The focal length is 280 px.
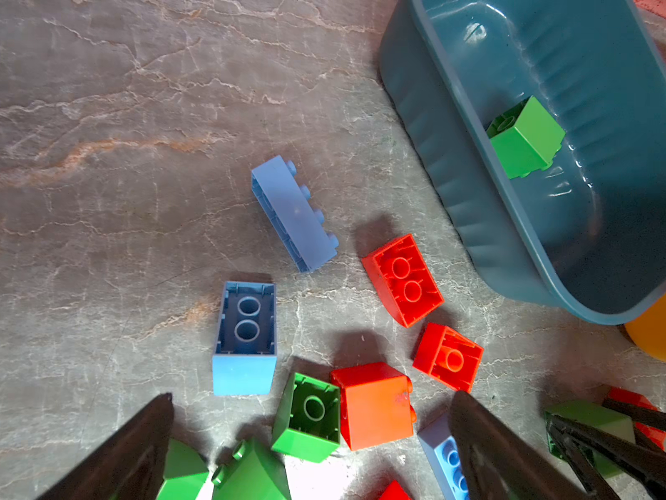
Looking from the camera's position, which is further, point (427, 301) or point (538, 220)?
point (538, 220)

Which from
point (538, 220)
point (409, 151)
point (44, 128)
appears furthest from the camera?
point (538, 220)

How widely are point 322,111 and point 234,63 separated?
0.222 feet

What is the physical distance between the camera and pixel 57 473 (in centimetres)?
14.0

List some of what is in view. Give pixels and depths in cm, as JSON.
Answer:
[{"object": "green brick", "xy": [308, 415], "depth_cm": 15.9}, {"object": "red brick", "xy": [375, 404], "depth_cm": 16.2}]

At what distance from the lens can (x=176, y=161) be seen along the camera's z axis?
173 mm

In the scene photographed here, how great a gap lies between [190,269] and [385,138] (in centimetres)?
16.4

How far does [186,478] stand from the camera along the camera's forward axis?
0.138 meters

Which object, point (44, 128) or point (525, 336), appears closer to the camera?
point (44, 128)

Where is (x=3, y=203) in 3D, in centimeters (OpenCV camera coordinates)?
(-18.5, -2.4, 14.3)

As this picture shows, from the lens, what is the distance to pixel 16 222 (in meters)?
0.144

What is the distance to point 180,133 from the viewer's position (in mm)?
175

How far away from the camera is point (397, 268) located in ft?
0.631

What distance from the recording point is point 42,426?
0.139m

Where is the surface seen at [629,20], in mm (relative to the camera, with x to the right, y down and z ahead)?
(201, -146, 207)

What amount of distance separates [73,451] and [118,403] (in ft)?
0.098

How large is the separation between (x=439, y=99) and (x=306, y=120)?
0.287 ft

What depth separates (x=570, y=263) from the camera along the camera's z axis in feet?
0.800
